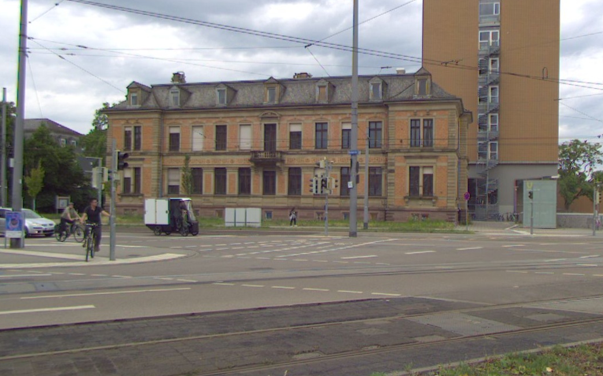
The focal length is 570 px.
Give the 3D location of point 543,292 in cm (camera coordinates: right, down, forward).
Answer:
(433, 180, 991)

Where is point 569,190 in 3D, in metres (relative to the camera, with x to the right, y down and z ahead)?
(36.61, 0.30, 75.82)

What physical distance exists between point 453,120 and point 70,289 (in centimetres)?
4837

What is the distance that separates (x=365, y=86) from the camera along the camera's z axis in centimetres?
5268

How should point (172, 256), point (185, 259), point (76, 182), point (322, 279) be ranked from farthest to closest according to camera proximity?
point (76, 182) → point (172, 256) → point (185, 259) → point (322, 279)

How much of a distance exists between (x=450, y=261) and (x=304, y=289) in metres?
7.18

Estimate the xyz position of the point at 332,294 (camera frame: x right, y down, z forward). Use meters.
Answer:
(0.53, 1.68, 9.28)

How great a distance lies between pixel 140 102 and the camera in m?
59.1

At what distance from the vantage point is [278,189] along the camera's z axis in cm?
5541

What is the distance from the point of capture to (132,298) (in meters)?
9.03

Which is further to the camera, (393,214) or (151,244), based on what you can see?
(393,214)

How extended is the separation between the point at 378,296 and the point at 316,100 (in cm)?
4574

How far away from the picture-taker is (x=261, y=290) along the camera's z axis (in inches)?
386

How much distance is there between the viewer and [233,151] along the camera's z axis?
186ft

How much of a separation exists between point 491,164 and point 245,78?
118 feet

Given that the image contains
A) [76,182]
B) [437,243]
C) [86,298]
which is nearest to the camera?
[86,298]

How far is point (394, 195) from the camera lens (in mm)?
51120

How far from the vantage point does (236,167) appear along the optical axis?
56952 mm

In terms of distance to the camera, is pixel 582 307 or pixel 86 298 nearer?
pixel 582 307

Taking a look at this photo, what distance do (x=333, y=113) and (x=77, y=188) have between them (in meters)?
33.1

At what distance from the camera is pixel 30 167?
51145mm

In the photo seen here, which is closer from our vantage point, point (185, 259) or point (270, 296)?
point (270, 296)

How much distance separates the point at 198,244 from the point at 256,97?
35.4 meters
